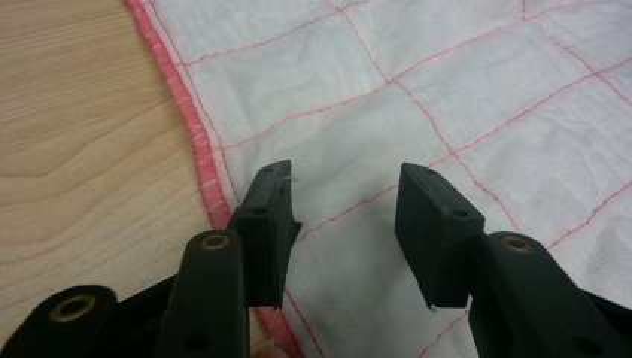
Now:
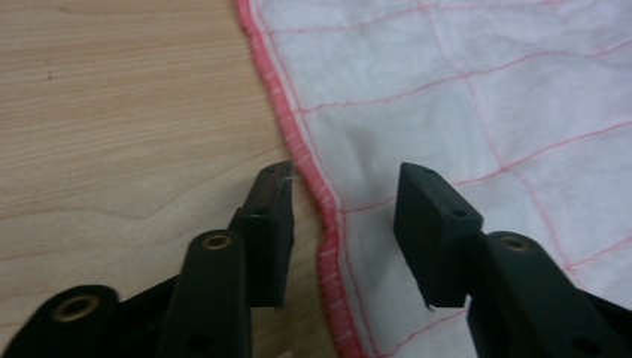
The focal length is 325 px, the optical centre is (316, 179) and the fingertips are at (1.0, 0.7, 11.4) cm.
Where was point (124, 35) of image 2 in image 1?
[16, 21]
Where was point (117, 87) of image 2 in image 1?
[11, 67]
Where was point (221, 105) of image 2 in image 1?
[117, 69]
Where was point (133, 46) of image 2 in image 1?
[26, 30]
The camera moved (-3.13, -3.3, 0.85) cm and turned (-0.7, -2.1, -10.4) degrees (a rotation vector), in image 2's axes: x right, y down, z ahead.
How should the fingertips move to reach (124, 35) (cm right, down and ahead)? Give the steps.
In image 1: (16, 21)
Lens distortion: small
Corrected for the turn = (16, 21) rotated by (0.7, 2.1, 10.4) degrees = (68, -28)
Disparity in y = -28 − 35 = -63 px
Pixels from centre = -28 − 179 = -207 px
Depth = (focal length × move down − pixels from centre × move ahead) ÷ disparity = (325 × (-3.3) − (-207) × 0.85) ÷ (-63) = (-1072.5 − (-175.95)) ÷ (-63) = -896.55 ÷ (-63) = 14.2 cm
Right of the camera ≈ -8.5 cm
Down from the camera ≈ -6.4 cm
From the fingertips = (right, down, depth) − fingertips = (-8.5, -6.4, 14.2) − (1.0, 0.7, 11.4) = (-9.5, -7.1, 2.8) cm
Between the fingers? no
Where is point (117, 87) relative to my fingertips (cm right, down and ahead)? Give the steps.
In image 1: (11, 67)
Lens distortion: small
Corrected for the turn = (11, 67) rotated by (0.7, 2.1, 10.4) degrees = (56, 15)
Disparity in y = 15 − 87 = -72 px
Pixels from centre = 15 − 179 = -164 px
Depth = (focal length × move down − pixels from centre × move ahead) ÷ disparity = (325 × (-3.3) − (-164) × 0.85) ÷ (-72) = (-1072.5 − (-139.4)) ÷ (-72) = -933.1 ÷ (-72) = 13.0 cm
Right of the camera = (x − centre x) × depth ÷ focal length = (117 − 316) × 13.0 ÷ 325 = -8.0 cm
Down from the camera = (y − centre y) × depth ÷ focal length = (87 − 179) × 13.0 ÷ 325 = -3.7 cm
From the fingertips = (right, down, depth) − fingertips = (-8.0, -3.7, 13.0) − (1.0, 0.7, 11.4) = (-9.0, -4.4, 1.6) cm
Between the fingers? no
